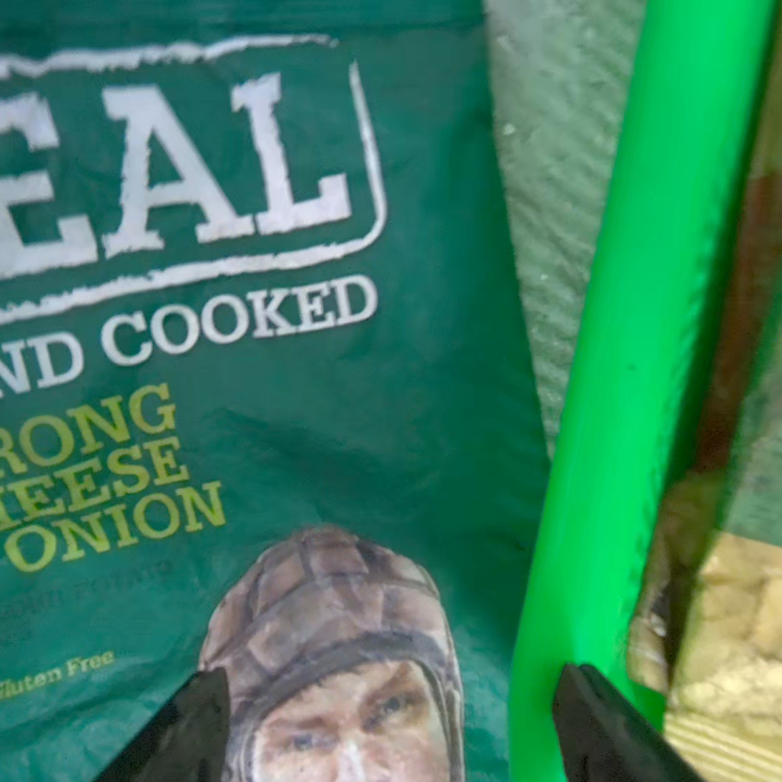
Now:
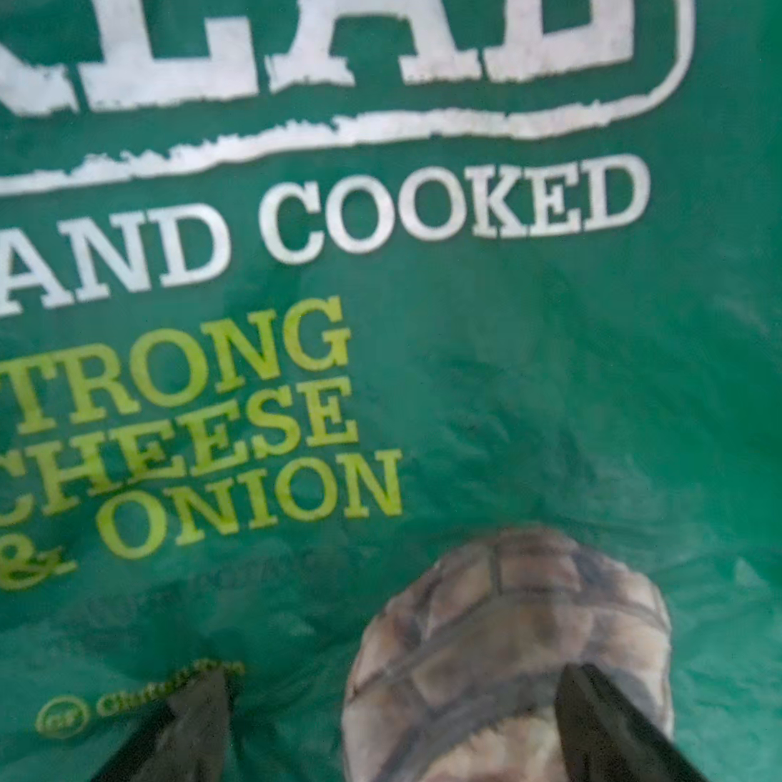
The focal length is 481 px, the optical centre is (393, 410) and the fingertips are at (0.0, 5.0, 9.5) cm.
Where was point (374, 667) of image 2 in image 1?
[220, 644]
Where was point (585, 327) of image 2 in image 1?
[342, 389]
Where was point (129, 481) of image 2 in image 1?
[25, 518]
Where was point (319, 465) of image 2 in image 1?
[164, 498]
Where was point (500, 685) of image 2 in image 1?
[323, 651]
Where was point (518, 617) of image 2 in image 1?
[329, 597]
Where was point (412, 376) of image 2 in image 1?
[221, 432]
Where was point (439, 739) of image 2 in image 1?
[275, 695]
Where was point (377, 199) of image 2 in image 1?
[187, 317]
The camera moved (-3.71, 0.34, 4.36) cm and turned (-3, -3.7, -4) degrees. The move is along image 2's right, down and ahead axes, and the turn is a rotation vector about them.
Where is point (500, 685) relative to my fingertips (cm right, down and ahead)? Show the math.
In image 1: (323, 651)
Lens distortion: small
Corrected for the turn = (323, 651) rotated by (3, 3.7, 4) degrees = (341, 614)
Parallax in x = 341 - 500 = -159 px
Pixels from centre = 341 - 393 = -52 px
Depth = (focal length × move right - pixels from centre × move ahead) / parallax = (481 × (-3.71) - (-52) × 4.36) / (-159) = (-1784.51 - (-226.72)) / (-159) = -1557.79 / (-159) = 9.8 cm
Right of the camera ≈ 2.2 cm
Down from the camera ≈ 5.2 cm
Offset = (right, down, depth) - fingertips = (2.2, 5.2, 9.8) - (0.0, 5.0, 9.5) = (2.2, 0.2, 0.3) cm
Between the fingers? maybe
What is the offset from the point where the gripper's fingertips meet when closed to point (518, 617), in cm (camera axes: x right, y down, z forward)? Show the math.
In image 1: (329, 597)
Lens distortion: small
Corrected for the turn = (329, 597) rotated by (3, 3.7, 4) degrees = (350, 564)
Parallax in x = 350 - 518 = -168 px
Pixels from centre = 350 - 393 = -43 px
Depth = (focal length × move right - pixels from centre × move ahead) / parallax = (481 × (-3.71) - (-43) × 4.36) / (-168) = (-1784.51 - (-187.48)) / (-168) = -1597.03 / (-168) = 9.5 cm
Right of the camera ≈ 2.5 cm
Down from the camera ≈ 3.8 cm
Offset = (right, down, depth) - fingertips = (2.5, 3.8, 9.5) - (0.0, 5.0, 9.5) = (2.5, -1.2, 0.0) cm
Between the fingers? maybe
